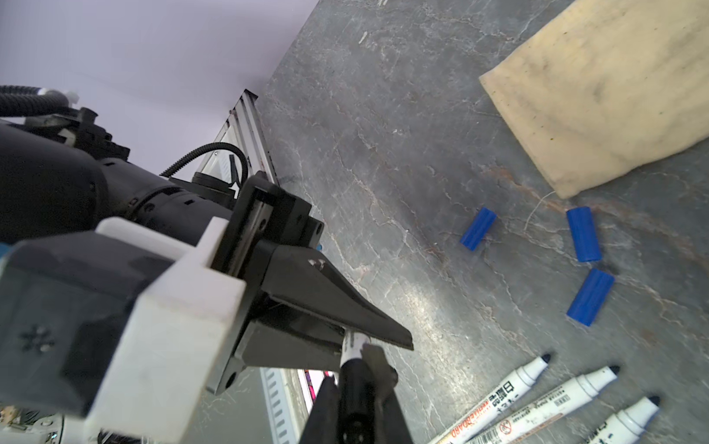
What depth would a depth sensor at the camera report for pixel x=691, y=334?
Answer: Around 166 mm.
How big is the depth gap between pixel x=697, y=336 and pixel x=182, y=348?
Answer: Around 101 mm.
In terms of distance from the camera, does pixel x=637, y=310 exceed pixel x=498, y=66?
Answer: No.
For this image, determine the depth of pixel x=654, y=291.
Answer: Around 179 mm.
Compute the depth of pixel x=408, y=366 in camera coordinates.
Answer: Around 270 mm.
